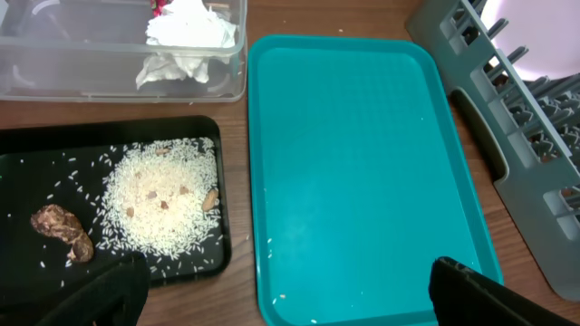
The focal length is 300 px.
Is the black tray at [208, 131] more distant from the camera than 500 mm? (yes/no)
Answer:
No.
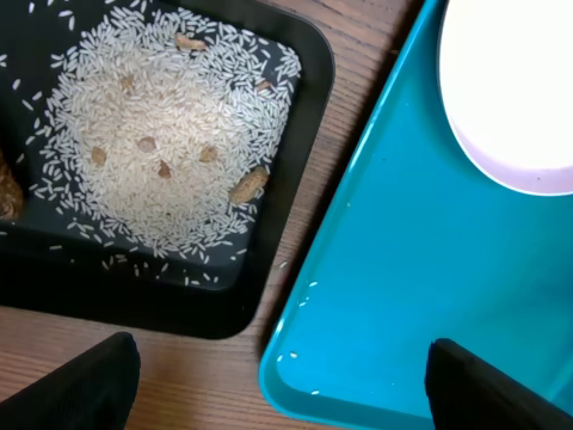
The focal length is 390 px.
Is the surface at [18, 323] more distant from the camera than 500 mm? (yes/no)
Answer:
No.
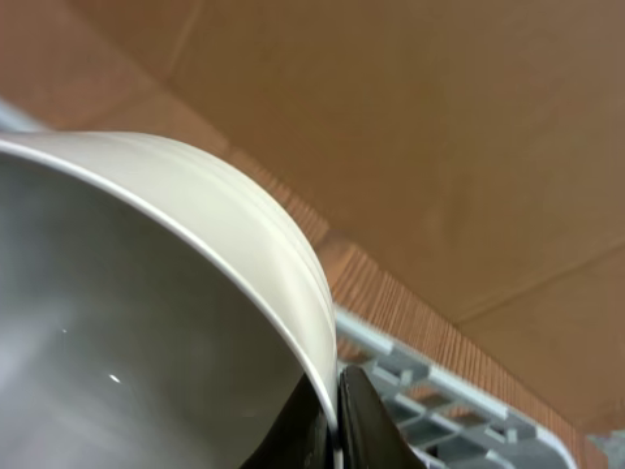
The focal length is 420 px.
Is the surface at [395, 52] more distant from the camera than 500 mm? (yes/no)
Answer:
No.
